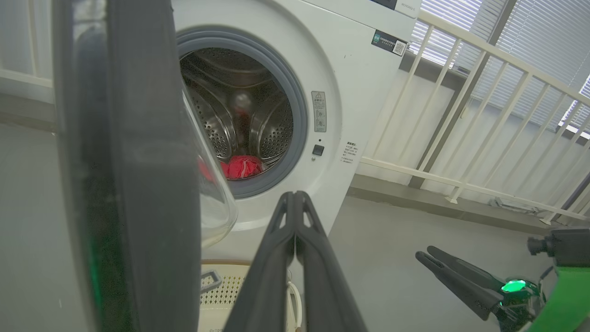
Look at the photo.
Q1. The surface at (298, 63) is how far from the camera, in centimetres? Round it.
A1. It's roughly 42 centimetres from the lens.

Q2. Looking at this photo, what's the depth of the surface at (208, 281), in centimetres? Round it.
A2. Roughly 55 centimetres.

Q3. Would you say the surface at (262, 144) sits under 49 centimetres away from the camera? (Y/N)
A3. N

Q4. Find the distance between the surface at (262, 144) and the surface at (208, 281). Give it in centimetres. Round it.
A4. Looks like 47 centimetres.

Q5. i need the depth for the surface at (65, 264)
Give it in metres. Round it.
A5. About 0.57 metres from the camera.

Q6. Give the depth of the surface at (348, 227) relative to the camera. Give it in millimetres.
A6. Estimated at 1138 millimetres.

